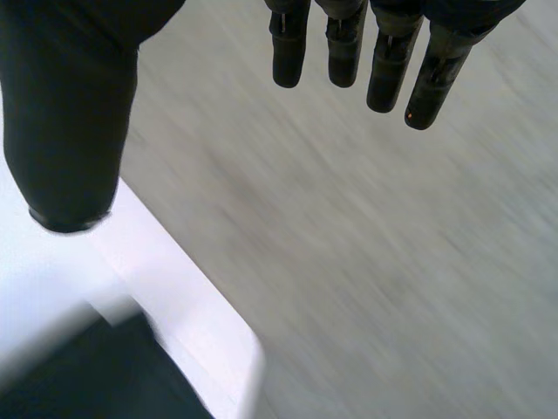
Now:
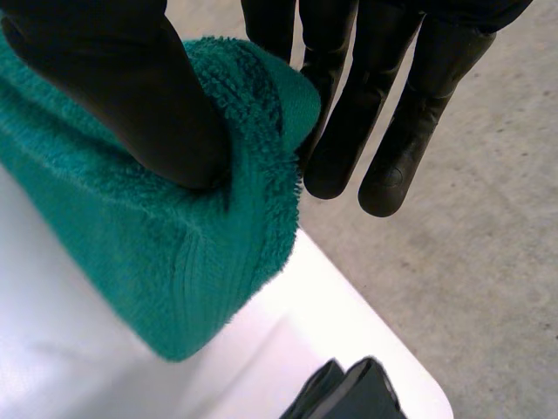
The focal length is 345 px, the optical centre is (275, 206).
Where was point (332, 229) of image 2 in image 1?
[152, 175]
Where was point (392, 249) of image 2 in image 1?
[213, 198]
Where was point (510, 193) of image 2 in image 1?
[321, 146]
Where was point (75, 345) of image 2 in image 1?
out of view
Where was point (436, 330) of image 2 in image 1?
[252, 279]
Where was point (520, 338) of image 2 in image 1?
[321, 282]
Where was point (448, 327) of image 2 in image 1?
[263, 276]
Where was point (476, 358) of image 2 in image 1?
[286, 303]
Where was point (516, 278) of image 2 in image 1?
[322, 227]
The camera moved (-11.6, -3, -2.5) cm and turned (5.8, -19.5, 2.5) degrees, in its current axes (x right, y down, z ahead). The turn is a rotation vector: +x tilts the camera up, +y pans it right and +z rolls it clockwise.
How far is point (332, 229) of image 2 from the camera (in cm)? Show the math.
Same point in image 1: (152, 175)
Lens distortion: small
Corrected for the turn = (152, 175) rotated by (-5.8, 19.5, -2.5) degrees = (274, 214)
Disparity in x = 274 − 332 = -58 px
Pixels from centre = 274 − 275 = -1 px
Depth = (focal length × move right − pixels from centre × move ahead) ÷ disparity = (345 × (-11.6) − (-1) × (-2.5)) ÷ (-58) = (-4002 − 2.5) ÷ (-58) = -4004.5 ÷ (-58) = 69.0 cm
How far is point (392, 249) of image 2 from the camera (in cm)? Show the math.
Same point in image 1: (213, 198)
Lens distortion: small
Corrected for the turn = (213, 198) rotated by (-5.8, 19.5, -2.5) degrees = (332, 233)
Disparity in x = 332 − 392 = -60 px
Pixels from centre = 332 − 275 = 57 px
Depth = (focal length × move right − pixels from centre × move ahead) ÷ disparity = (345 × (-11.6) − 57 × (-2.5)) ÷ (-60) = (-4002 − (-142.5)) ÷ (-60) = -3859.5 ÷ (-60) = 64.3 cm
